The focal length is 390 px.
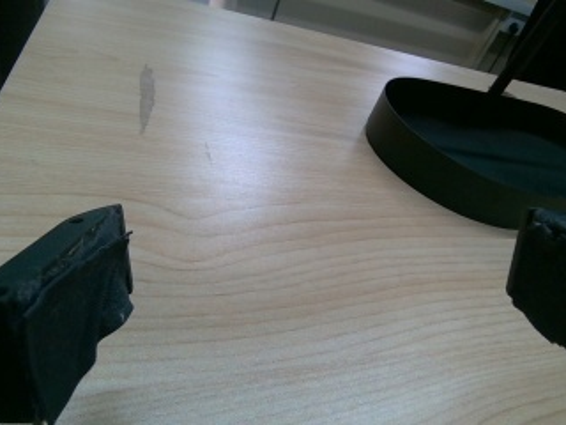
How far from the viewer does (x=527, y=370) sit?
0.572 ft

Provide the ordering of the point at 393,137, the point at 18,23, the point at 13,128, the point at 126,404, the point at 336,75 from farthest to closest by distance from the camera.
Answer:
the point at 18,23, the point at 336,75, the point at 393,137, the point at 13,128, the point at 126,404

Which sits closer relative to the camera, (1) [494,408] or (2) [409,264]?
(1) [494,408]

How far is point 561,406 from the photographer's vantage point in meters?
0.165

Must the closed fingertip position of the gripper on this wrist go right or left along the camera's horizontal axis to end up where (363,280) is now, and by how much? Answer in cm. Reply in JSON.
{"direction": "right", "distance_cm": 3.0}

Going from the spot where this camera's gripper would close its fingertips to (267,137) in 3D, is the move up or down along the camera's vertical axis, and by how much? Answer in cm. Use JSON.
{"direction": "up", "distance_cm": 5.3}

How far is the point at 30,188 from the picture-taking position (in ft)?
0.556

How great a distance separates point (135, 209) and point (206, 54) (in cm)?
20.9

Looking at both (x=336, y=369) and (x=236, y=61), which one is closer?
(x=336, y=369)

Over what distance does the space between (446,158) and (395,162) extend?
0.037m

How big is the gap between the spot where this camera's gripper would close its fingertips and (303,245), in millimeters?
82

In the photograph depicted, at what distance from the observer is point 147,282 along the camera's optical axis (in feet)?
0.498

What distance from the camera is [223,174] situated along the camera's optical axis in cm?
21.6

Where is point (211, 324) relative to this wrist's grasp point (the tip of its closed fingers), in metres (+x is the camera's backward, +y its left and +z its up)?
(-0.034, 0.036, -0.041)

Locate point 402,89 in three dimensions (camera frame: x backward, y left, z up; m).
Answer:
(-0.324, -0.101, 0.104)

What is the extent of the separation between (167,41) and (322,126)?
15.7 cm

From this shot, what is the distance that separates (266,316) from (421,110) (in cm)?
27.0

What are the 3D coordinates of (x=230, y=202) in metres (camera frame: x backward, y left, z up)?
(-0.201, 0.027, 0.005)

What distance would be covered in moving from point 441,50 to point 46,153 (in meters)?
1.949

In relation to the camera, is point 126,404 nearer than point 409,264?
Yes

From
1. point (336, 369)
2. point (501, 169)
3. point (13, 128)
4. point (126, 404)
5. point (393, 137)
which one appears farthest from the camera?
point (501, 169)

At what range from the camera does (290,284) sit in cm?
17.2

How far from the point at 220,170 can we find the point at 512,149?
0.947 feet

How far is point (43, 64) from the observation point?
0.246 meters

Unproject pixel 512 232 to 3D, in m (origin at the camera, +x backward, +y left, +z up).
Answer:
(-0.260, -0.155, -0.014)

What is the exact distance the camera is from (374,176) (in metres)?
0.265

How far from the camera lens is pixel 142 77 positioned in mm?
272
